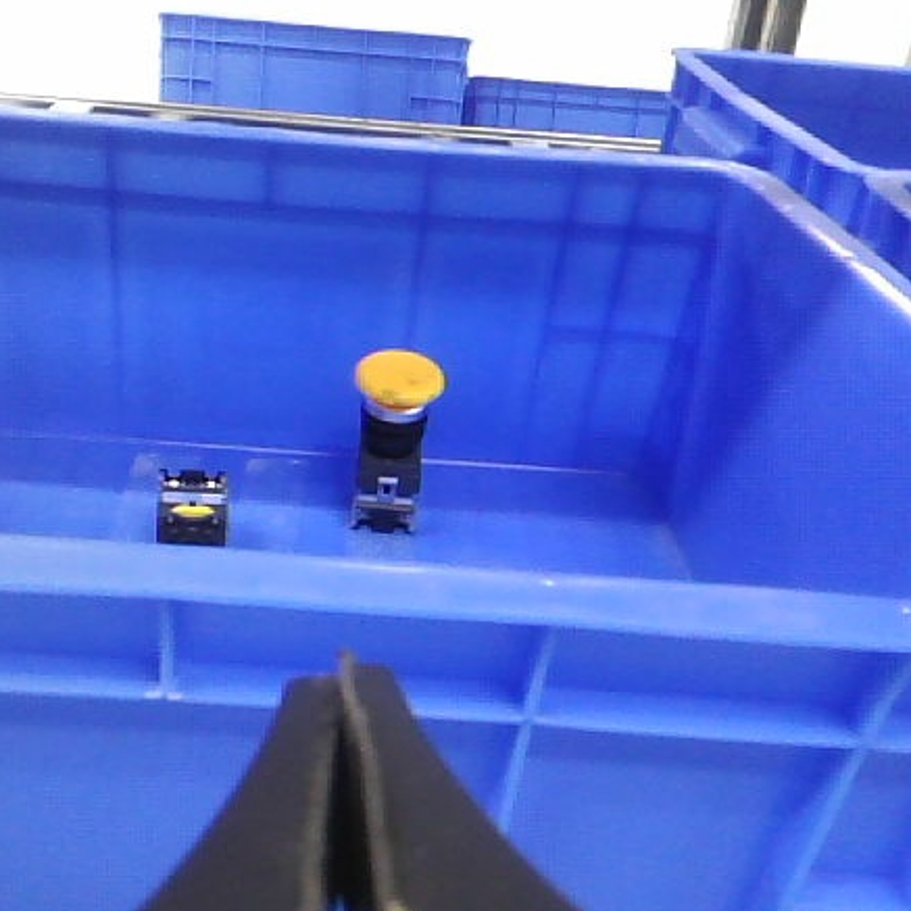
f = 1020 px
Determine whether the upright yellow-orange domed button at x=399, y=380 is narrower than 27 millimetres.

No.

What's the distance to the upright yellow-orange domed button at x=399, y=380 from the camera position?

Approx. 42.0 centimetres.

